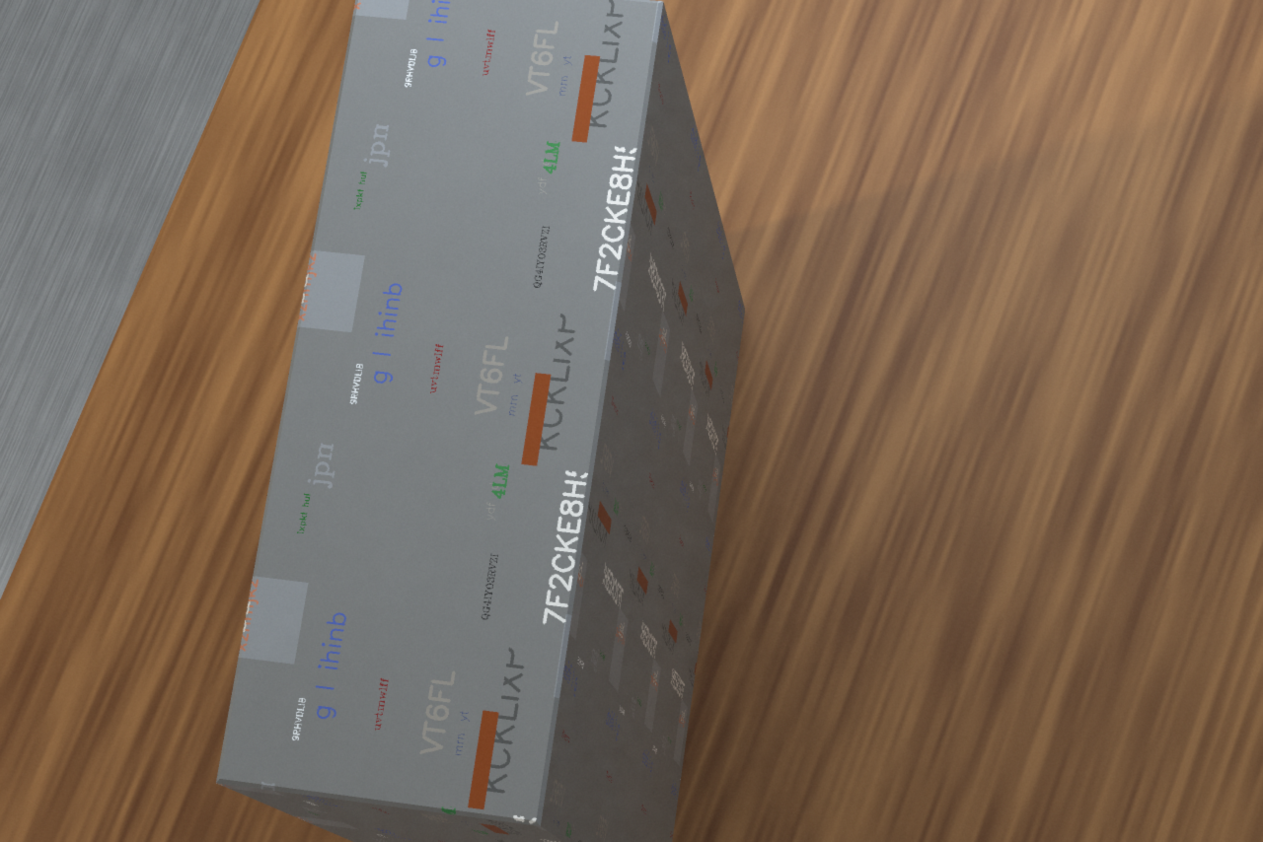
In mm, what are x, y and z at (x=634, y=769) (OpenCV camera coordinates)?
(1, 79, 600)

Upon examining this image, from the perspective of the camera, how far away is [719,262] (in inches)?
25.72

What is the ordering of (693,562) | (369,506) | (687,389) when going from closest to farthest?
1. (369,506)
2. (687,389)
3. (693,562)

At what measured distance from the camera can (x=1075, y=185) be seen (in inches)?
28.32

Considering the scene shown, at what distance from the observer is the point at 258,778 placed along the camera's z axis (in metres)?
0.488

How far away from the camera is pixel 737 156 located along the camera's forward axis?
0.733 metres

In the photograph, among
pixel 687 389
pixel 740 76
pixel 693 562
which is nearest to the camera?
pixel 687 389

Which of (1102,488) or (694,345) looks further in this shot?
(1102,488)

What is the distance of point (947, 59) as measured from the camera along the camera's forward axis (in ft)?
2.404

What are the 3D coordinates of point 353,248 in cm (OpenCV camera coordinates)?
(-5.4, -3.3, 51.2)

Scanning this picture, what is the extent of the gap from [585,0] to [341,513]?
112mm

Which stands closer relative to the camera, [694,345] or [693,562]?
[694,345]

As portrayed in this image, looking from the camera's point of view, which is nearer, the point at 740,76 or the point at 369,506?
the point at 369,506

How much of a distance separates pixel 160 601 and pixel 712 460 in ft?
0.522

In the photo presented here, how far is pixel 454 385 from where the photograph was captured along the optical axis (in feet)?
1.650

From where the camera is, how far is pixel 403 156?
516 mm

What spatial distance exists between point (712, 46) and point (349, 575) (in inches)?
11.43

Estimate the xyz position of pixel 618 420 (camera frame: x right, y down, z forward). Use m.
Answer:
(-0.003, 0.000, 0.520)

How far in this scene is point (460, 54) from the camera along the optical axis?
1.706 ft

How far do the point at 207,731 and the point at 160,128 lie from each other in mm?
758

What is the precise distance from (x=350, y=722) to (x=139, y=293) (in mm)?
284

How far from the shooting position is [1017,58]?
73.0cm

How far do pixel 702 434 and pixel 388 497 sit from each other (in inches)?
6.67
